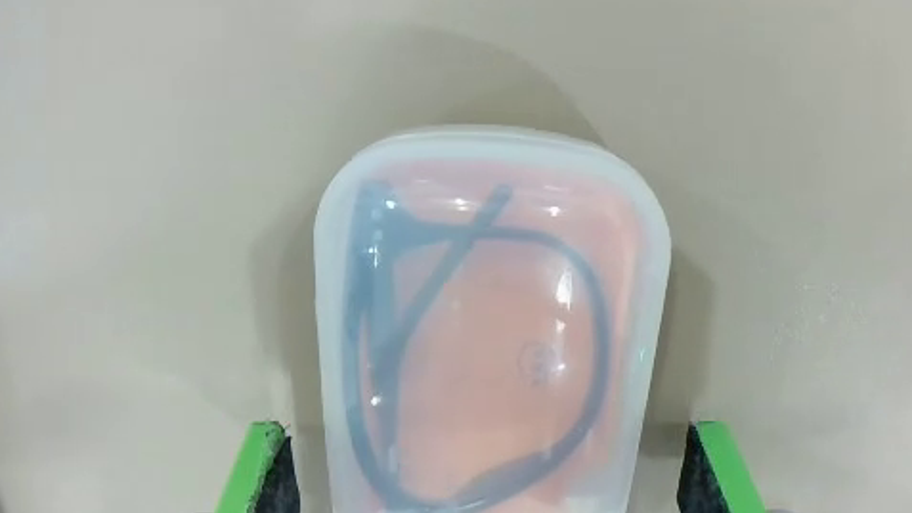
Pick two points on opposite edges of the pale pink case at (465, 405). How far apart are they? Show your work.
Physical span ≈ 6.8 cm
Edges: (324, 408), (647, 403)
Apparent span = √((647 − 324)² + (408 − 403)²) = 323 px
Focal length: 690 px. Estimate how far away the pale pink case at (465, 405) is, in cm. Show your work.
Distance = focal length × physical span / apparent span = 690 × 6.8 / 323 = 14.5 cm
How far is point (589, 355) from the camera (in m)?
0.14
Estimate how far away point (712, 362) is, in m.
0.15
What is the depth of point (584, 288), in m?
0.13
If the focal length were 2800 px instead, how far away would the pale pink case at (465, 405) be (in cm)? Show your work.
Distance = focal length × physical span / apparent span = 2800 × 6.8 / 323 = 58.9 cm
